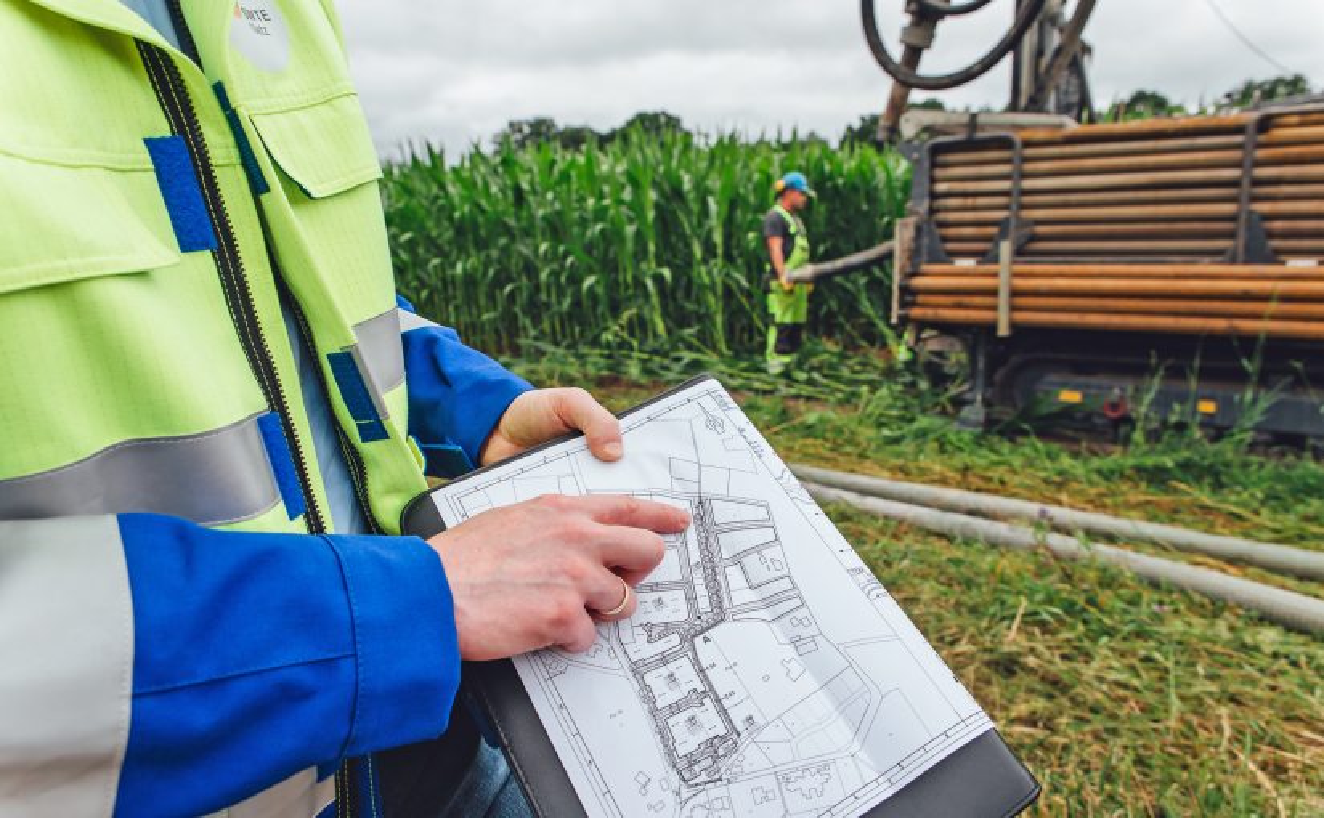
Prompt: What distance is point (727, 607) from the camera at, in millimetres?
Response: 905 millimetres

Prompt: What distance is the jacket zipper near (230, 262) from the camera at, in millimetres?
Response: 847 millimetres

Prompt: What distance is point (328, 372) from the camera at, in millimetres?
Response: 904 millimetres

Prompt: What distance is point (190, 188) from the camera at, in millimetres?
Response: 828 millimetres

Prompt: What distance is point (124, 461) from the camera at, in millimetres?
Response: 786 millimetres

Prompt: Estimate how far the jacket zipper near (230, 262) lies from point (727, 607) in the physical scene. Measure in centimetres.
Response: 48.0 centimetres

